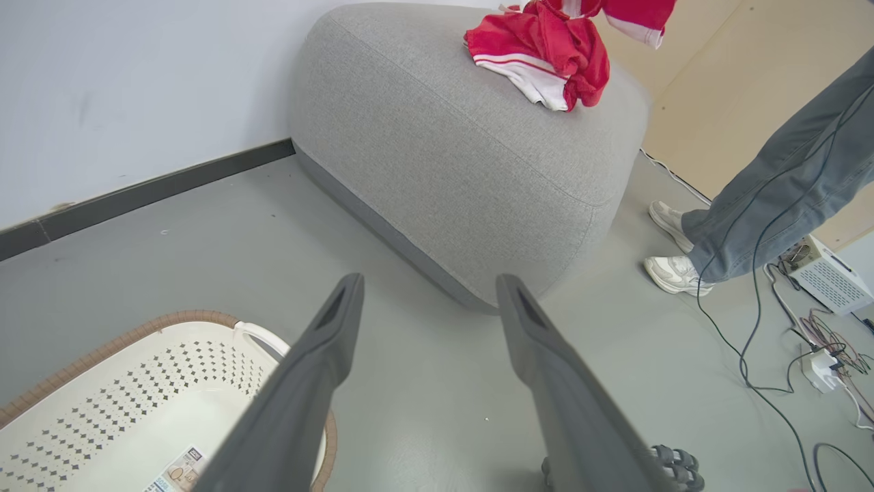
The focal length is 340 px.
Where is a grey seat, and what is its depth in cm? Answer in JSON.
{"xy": [481, 176], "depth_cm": 43.4}
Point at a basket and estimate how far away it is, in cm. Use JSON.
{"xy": [119, 426], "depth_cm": 32.8}
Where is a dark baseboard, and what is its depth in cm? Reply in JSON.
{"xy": [125, 202], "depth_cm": 48.1}
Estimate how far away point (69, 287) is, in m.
0.404
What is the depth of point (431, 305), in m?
0.625
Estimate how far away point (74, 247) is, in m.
0.433
